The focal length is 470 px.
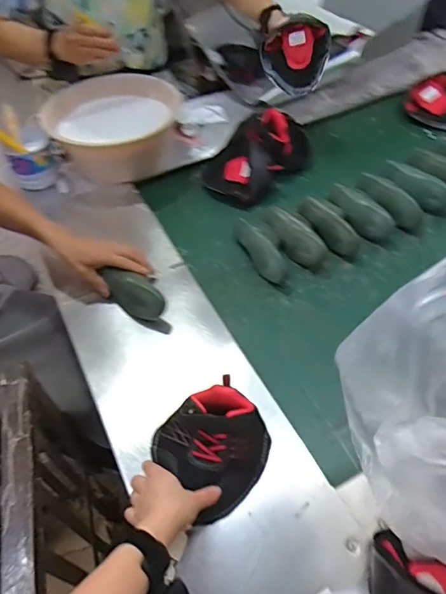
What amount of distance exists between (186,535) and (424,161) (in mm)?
907

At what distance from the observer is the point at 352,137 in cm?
118.4

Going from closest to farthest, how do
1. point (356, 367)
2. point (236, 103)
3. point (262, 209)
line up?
point (356, 367) < point (262, 209) < point (236, 103)

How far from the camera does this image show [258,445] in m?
0.638

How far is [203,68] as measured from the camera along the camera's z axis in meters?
1.332

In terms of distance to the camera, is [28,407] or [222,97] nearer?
[28,407]

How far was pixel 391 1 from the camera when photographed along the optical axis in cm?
145.9

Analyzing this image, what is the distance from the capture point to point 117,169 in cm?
107.5

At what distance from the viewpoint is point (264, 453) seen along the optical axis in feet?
2.155

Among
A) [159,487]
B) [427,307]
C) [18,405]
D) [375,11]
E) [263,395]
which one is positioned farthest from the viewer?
[375,11]

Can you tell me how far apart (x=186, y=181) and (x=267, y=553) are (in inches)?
31.37

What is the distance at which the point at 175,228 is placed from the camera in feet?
3.218

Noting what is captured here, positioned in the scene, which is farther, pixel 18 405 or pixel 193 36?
pixel 193 36

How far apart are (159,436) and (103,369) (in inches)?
7.08

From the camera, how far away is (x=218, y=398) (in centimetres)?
64.7

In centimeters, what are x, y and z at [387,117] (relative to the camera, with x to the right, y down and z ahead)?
(43.2, -47.0, 122.2)

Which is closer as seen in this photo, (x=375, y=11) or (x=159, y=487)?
(x=159, y=487)

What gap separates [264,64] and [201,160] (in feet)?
0.849

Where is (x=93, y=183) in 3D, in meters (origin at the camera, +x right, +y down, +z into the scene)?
(-0.304, -0.267, 1.091)

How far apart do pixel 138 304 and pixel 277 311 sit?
253 millimetres

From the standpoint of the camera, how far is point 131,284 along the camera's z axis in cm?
81.5

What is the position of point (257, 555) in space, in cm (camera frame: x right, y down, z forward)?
(4.3, 32.0, 57.7)

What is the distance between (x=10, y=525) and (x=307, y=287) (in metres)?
0.602
